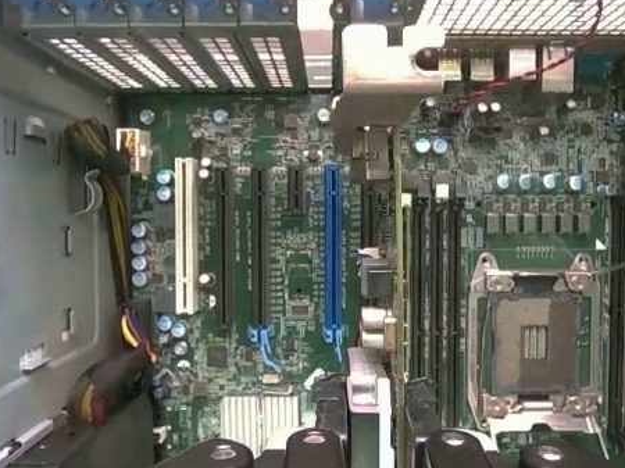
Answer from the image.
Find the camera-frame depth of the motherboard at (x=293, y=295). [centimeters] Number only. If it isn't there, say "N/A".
31.2

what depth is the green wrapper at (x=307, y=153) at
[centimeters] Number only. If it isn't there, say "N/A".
N/A

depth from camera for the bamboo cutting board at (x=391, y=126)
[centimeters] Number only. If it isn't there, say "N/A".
N/A

